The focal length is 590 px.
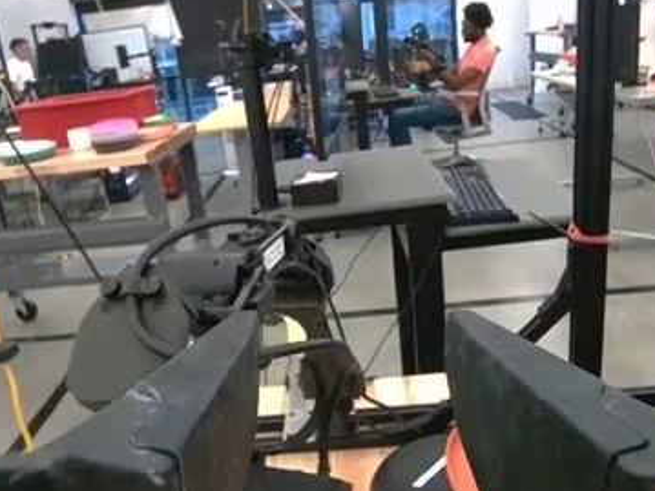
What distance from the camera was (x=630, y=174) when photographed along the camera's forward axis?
427.7cm

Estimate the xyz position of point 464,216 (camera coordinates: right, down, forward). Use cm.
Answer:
(31.0, -6.7, 136.1)

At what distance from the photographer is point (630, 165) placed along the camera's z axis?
4456mm

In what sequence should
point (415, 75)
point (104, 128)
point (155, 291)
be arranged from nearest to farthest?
point (155, 291) < point (104, 128) < point (415, 75)

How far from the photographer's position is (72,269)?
123.03 inches

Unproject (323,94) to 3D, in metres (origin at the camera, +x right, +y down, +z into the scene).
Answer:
(-0.009, -0.318, 1.240)

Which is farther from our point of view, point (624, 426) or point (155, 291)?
point (155, 291)

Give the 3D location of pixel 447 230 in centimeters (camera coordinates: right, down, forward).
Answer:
(27.3, -3.4, 136.3)

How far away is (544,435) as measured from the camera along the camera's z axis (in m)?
0.075

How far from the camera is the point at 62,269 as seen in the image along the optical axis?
3.113 metres

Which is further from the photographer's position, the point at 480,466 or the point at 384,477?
the point at 384,477

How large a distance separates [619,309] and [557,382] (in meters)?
2.942

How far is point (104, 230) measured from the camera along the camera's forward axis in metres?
2.547

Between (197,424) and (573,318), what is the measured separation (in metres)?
0.835

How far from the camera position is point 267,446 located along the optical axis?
900 millimetres

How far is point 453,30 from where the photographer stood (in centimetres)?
527.6

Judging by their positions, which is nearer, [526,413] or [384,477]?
[526,413]

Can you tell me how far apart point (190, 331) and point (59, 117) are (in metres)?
2.625

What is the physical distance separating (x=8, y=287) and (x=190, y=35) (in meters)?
2.853

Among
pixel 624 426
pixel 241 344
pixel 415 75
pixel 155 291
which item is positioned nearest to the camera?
pixel 624 426

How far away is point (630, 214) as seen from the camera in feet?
12.209

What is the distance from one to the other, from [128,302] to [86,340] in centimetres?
2.8

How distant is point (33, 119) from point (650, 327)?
284.0 centimetres
